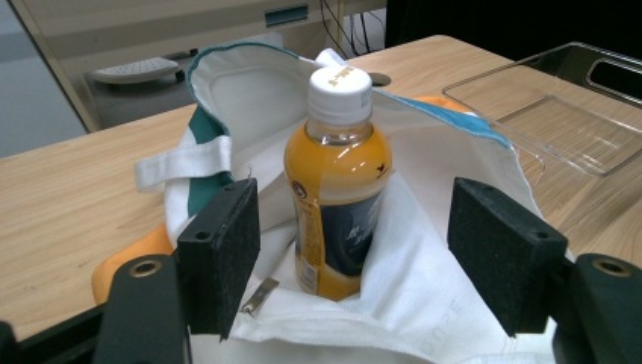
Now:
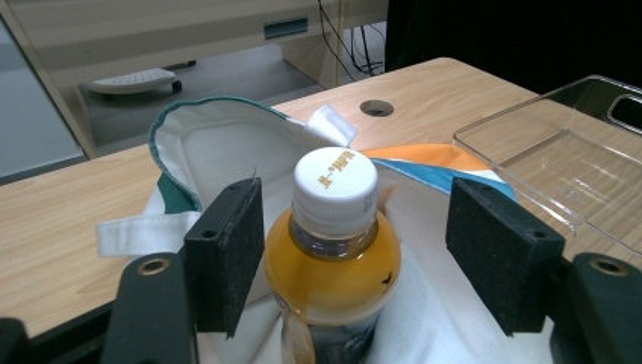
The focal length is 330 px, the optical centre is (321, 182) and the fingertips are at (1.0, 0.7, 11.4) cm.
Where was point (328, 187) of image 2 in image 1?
[335, 86]
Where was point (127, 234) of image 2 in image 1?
[166, 163]
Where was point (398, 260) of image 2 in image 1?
[390, 157]
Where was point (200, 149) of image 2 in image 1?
[225, 95]
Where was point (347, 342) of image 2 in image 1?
[350, 229]
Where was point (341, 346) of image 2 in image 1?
[345, 232]
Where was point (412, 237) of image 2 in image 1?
[406, 176]
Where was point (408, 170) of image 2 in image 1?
[403, 99]
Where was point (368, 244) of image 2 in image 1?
[366, 137]
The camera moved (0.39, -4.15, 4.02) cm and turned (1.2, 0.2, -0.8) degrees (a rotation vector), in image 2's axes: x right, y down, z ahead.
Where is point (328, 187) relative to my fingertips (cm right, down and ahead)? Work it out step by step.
In image 1: (335, 86)
Lens distortion: small
Corrected for the turn = (335, 86) rotated by (-1.2, -0.2, 0.8) degrees = (335, 94)
Disparity in y = 94 − 187 = -93 px
Pixels from centre = 94 − 182 = -88 px
Depth = (focal length × move down − pixels from centre × move ahead) / disparity = (330 × (-4.15) − (-88) × 4.02) / (-93) = (-1369.5 − (-353.76)) / (-93) = -1015.74 / (-93) = 10.9 cm
Right of the camera = (x − centre x) × depth / focal length = (328 − 321) × 10.9 / 330 = 0.2 cm
Down from the camera = (y − centre y) × depth / focal length = (187 − 182) × 10.9 / 330 = 0.2 cm
From the fingertips = (right, down, depth) − fingertips = (0.2, 0.2, 10.9) − (1.0, 0.7, 11.4) = (-0.8, -0.5, -0.5) cm
Would the fingertips close on that exact spot? yes
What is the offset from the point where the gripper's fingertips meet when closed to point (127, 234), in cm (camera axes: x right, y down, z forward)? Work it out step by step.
In image 1: (166, 163)
Lens distortion: small
Corrected for the turn = (166, 163) rotated by (-1.2, -0.2, 0.8) degrees = (165, 168)
Disparity in y = 168 − 234 = -66 px
Pixels from centre = 168 − 182 = -14 px
Depth = (focal length × move down − pixels from centre × move ahead) / disparity = (330 × (-4.15) − (-14) × 4.02) / (-66) = (-1369.5 − (-56.28)) / (-66) = -1313.22 / (-66) = 19.9 cm
Right of the camera = (x − centre x) × depth / focal length = (127 − 321) × 19.9 / 330 = -11.7 cm
Down from the camera = (y − centre y) × depth / focal length = (234 − 182) × 19.9 / 330 = 3.1 cm
From the fingertips = (right, down, depth) − fingertips = (-11.7, 3.1, 19.9) − (1.0, 0.7, 11.4) = (-12.7, 2.4, 8.5) cm
Would the fingertips close on that exact spot? no
